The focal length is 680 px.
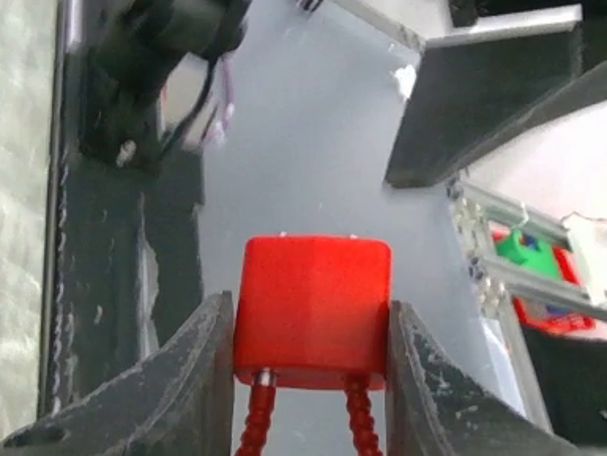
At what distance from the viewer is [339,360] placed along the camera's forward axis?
0.453 ft

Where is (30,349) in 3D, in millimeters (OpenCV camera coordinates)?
(-176, 79, 451)

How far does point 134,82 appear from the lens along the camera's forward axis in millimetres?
580

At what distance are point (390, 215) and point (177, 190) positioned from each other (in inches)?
11.20

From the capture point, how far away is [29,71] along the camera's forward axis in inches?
22.02

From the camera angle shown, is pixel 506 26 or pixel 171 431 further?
pixel 506 26

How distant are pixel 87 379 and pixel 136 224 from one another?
135 millimetres

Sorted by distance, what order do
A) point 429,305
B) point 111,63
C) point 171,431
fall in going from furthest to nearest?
point 429,305 > point 111,63 > point 171,431

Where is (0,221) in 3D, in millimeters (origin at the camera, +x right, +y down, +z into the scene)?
(-207, -4, 481)

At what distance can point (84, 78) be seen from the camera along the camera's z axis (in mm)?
579

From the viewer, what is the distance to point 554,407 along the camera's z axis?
3.070ft

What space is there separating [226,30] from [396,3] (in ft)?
1.903

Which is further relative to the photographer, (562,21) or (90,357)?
(90,357)

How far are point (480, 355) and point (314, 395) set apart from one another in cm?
27.0

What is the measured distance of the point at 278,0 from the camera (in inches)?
33.87

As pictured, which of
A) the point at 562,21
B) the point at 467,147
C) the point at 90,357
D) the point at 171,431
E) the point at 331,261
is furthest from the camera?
the point at 90,357

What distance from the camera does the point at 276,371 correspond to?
143 millimetres

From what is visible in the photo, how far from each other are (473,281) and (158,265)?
1.438ft

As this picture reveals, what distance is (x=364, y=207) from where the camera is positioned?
761 mm

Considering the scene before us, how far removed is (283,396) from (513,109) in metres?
0.411

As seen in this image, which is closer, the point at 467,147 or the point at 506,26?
the point at 467,147

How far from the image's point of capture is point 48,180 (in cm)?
52.3

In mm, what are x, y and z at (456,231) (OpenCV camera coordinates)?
(198, 4, 867)
